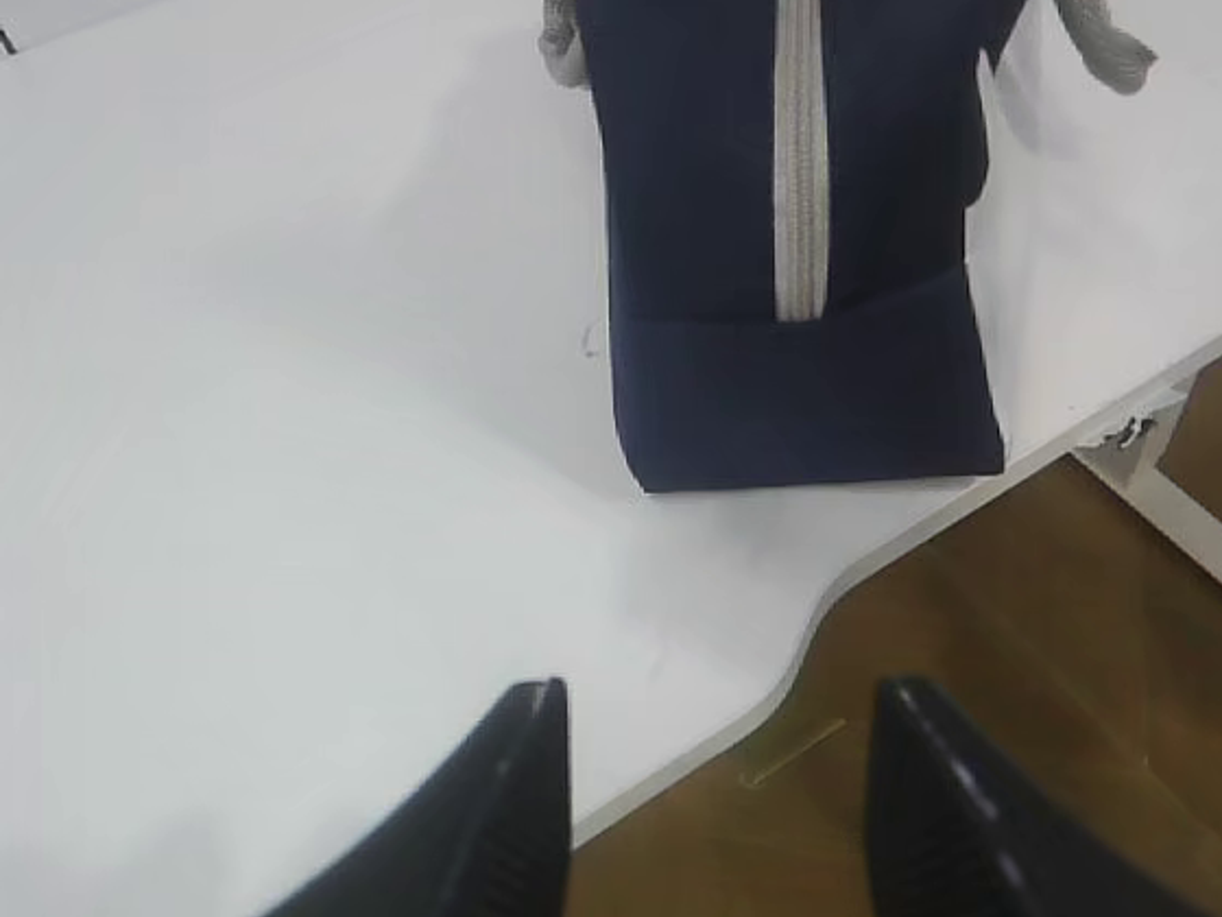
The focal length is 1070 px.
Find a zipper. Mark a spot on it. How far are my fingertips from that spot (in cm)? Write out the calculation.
Where the fingertips would meet: pixel (718, 755), depth ≈ 12.0 cm
Zipper: pixel (801, 110), depth ≈ 27.7 cm
Forward = object depth - fingertip depth = 27.7 - 12.0 = 15.7 cm
Right of the fingertips ≈ 2.4 cm
Down from the fingertips ≈ -12.5 cm
Straight-line distance = √(forward² + right² + down²) = √(15.7² + 2.4² + (-12.5)²) = 20.2 cm
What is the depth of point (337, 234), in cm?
49.8
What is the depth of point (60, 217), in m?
0.518
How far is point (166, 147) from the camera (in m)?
0.548
